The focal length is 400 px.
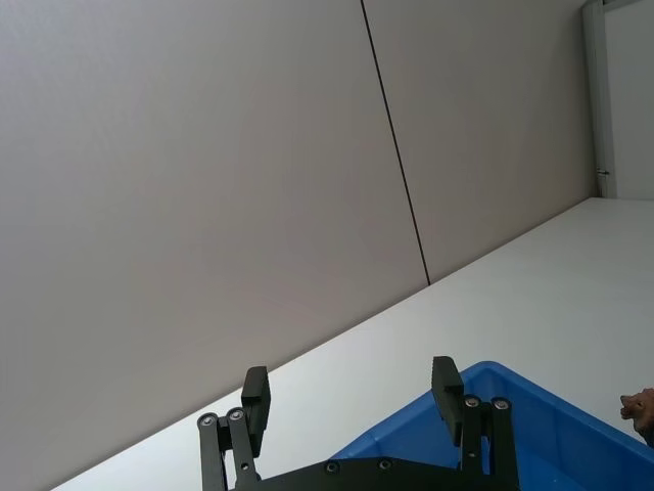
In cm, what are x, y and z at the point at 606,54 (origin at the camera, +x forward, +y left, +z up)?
(66.4, -46.3, 30.8)

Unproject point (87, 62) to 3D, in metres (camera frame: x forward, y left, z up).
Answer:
(0.411, 0.249, 0.182)

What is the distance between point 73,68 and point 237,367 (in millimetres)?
389

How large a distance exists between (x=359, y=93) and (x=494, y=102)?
24.9 cm

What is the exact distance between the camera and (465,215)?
66.8cm

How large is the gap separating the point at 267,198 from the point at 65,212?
22.0 cm

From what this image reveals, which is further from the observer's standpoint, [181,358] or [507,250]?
[507,250]

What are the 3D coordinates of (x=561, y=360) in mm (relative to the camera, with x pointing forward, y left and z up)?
(421, -245, -127)

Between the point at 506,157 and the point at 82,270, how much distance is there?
644 millimetres

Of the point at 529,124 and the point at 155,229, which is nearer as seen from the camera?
the point at 155,229

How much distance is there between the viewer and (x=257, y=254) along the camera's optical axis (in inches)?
20.39

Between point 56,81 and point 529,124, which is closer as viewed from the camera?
point 56,81

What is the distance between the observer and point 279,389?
1.639 feet

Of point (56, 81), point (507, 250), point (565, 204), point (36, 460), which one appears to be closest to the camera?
point (56, 81)

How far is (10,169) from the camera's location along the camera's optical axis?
1.276ft

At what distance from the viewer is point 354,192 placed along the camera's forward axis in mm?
571

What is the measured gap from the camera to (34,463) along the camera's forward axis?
43.1cm

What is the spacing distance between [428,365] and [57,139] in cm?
47.0

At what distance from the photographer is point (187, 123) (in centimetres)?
46.0

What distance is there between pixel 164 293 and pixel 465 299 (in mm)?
406

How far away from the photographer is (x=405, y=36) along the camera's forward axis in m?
0.57

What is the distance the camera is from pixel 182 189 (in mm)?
465

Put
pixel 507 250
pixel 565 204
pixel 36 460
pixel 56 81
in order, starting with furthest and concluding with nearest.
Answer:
pixel 565 204 → pixel 507 250 → pixel 36 460 → pixel 56 81
